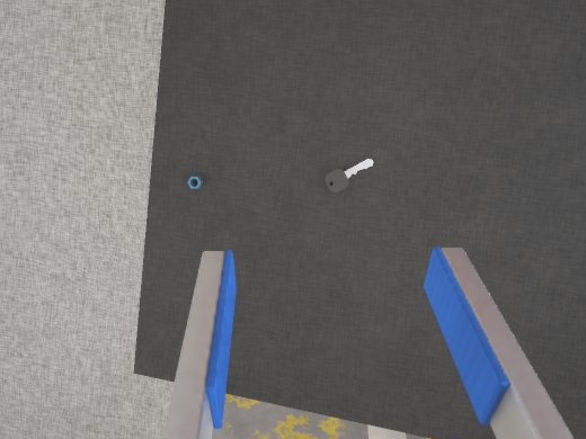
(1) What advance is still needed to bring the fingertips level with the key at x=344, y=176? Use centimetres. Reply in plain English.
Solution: The approach depth from the fingertips to the key at x=344, y=176 is about 25.6 centimetres.
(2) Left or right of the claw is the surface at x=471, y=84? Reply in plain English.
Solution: The lateral correction needed for the surface at x=471, y=84 is to the right.
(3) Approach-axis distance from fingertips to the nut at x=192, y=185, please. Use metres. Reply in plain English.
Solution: In the pointing direction, the distance still to close between the jaws and the nut at x=192, y=185 is 0.274 metres.
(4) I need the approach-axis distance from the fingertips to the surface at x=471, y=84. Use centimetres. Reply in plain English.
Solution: The along-axis distance from the fingertips to the surface at x=471, y=84 works out to 28.2 centimetres.
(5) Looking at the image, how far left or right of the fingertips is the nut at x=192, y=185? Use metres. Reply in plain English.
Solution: The lateral move that lines the hand up with the nut at x=192, y=185 is 0.105 metres to the left.
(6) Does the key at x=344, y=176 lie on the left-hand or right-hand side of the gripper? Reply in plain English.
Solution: The lateral correction needed for the key at x=344, y=176 is to the right.
